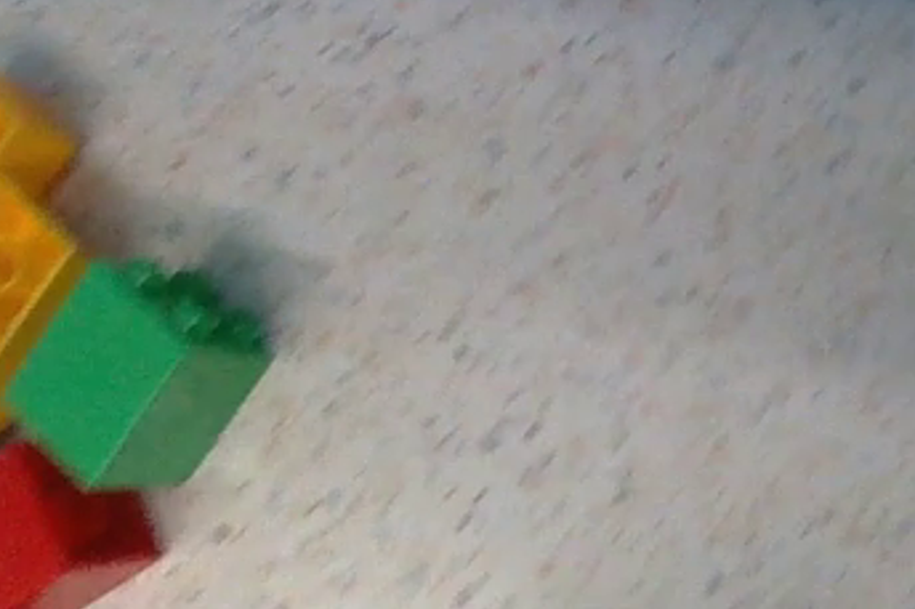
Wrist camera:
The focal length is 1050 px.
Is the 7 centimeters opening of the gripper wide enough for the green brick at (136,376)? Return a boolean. True
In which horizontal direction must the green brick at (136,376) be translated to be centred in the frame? right
